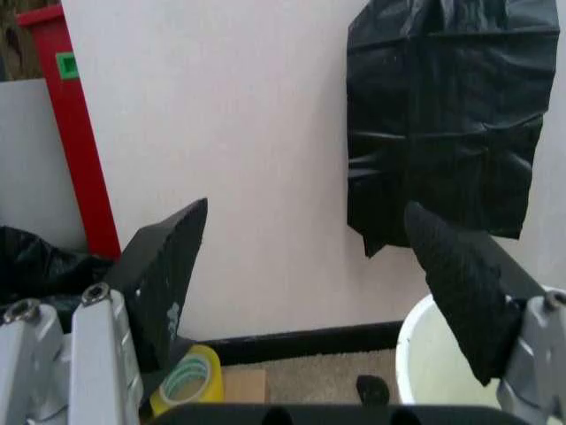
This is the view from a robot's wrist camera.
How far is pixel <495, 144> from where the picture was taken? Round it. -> 43 cm.
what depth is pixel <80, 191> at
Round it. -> 68 cm.
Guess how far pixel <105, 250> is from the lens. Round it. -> 72 cm.
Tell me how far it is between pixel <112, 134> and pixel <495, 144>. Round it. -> 64 cm.
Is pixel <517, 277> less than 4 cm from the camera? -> Nope.
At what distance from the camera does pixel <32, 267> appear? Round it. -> 64 cm.
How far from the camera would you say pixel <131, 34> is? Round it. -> 47 cm.
